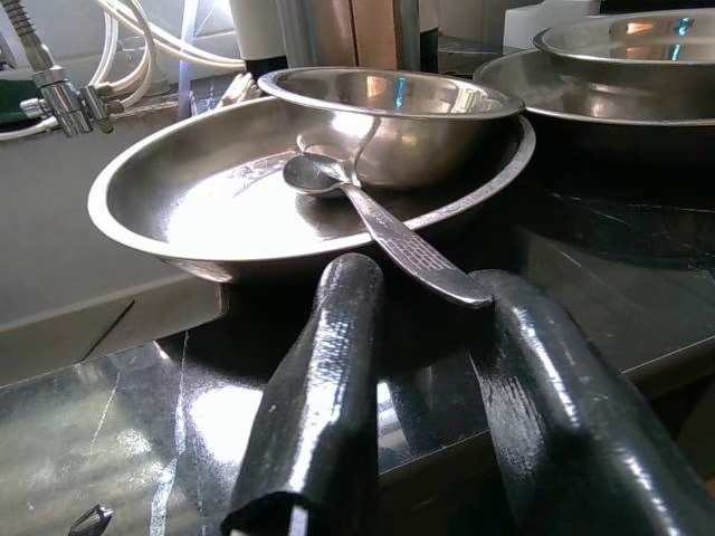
Operator: Identify whichever of point 201,86 and point 680,332 lies farther from the camera. Reply in plain English.
Robot: Point 201,86 is further away.
Operator: For the log: distance between point 218,65 and point 96,334? Roughly is fine. Reply in plain English.
Robot: Around 0.35 m.
Operator: Please estimate how far point 168,353 lies from point 680,332. Roughly is fine. Reply in plain English.
Robot: About 0.17 m.
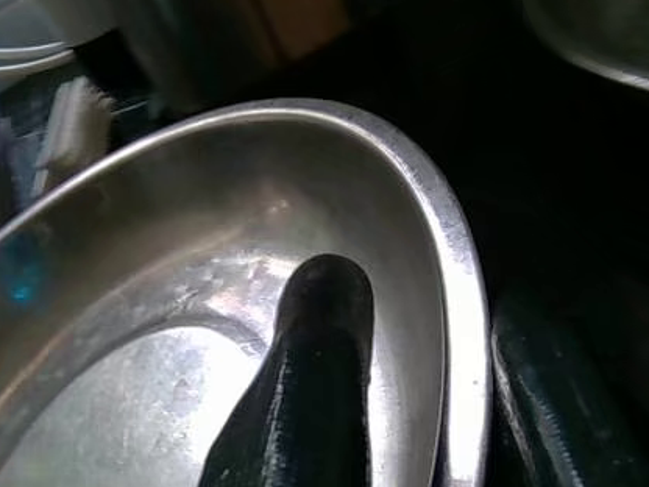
Operator: Identify whichever of point 434,189 and point 36,337 lies farther from the camera. Reply in plain English.
Robot: Point 36,337 is further away.
Operator: For the log: distance between point 247,289 and point 80,135? Roughly is fine. Reply in plain English.
Robot: Around 0.15 m.
Operator: Please estimate how far point 434,189 lies from point 556,465. Roughly is fine. Reply in plain English.
Robot: About 0.06 m.
